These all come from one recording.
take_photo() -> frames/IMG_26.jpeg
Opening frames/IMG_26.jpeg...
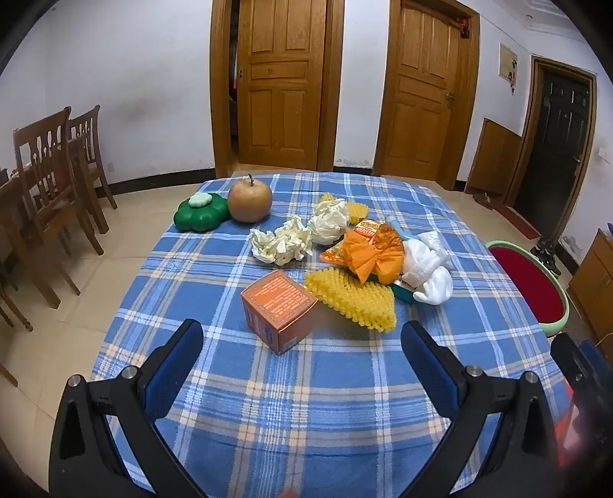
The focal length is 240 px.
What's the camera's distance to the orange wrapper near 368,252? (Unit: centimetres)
Approximately 22.6 centimetres.

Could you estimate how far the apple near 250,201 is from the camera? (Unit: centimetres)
Approximately 31.6 centimetres.

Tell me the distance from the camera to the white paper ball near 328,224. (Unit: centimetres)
Approximately 28.6 centimetres.

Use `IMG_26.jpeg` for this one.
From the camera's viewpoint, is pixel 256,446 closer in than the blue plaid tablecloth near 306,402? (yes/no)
Yes.

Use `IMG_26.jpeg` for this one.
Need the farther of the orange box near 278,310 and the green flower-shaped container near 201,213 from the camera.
The green flower-shaped container.

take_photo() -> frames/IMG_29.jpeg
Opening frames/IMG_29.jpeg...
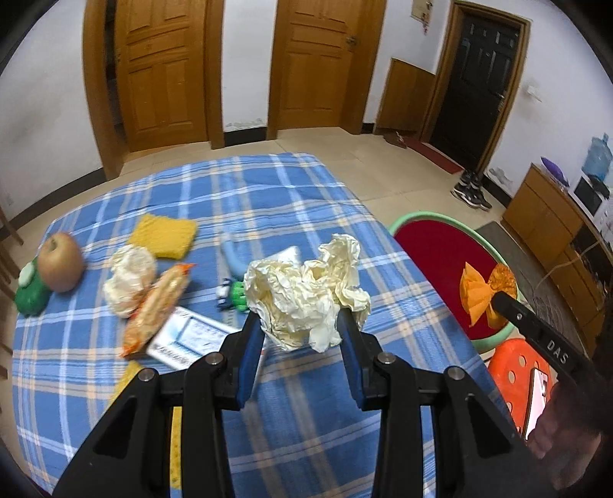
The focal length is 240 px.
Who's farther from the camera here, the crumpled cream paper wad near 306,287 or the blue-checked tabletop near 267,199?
The blue-checked tabletop.

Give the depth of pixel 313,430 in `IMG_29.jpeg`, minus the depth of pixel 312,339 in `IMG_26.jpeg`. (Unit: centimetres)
-6.6 centimetres.

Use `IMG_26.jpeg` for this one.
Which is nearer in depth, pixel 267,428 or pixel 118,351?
Pixel 267,428.

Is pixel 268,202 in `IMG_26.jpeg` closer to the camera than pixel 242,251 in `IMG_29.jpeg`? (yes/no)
No.

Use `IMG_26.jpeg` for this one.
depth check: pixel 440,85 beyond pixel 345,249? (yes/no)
Yes.

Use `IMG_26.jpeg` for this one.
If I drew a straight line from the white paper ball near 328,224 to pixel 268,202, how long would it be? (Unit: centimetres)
Approximately 10.2 centimetres.

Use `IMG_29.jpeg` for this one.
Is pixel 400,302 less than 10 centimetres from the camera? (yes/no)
No.

